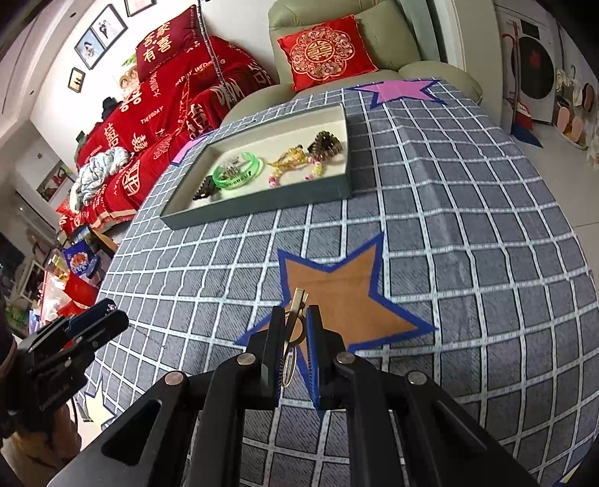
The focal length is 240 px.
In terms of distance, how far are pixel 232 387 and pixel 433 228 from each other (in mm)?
207

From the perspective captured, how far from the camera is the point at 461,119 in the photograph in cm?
28.1

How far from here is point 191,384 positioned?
0.07 metres

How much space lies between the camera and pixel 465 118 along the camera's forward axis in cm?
28.0

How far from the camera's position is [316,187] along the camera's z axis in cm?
24.5

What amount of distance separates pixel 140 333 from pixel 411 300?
32.4 cm

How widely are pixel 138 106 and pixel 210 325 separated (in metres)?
2.15

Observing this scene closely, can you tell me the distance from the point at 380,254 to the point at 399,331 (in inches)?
2.80

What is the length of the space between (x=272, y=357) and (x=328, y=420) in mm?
108

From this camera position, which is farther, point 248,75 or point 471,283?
point 248,75

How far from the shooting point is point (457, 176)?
22.0 centimetres

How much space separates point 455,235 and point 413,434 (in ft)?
0.61

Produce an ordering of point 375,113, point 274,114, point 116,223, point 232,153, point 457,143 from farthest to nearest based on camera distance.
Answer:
point 116,223 → point 274,114 → point 232,153 → point 375,113 → point 457,143

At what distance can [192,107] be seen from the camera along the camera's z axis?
882mm

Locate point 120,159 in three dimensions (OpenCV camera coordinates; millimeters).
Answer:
(-1537, -749, 1503)

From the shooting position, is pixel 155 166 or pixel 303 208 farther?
pixel 155 166

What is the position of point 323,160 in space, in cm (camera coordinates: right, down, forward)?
(3.3, -11.3, 30.5)

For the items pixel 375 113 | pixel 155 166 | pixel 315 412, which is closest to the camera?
pixel 315 412

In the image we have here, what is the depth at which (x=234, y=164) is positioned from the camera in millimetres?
367

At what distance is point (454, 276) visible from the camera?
0.16 m

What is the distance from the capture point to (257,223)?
0.28 m

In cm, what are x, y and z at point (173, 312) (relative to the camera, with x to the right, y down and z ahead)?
(-15.3, 8.2, 24.7)
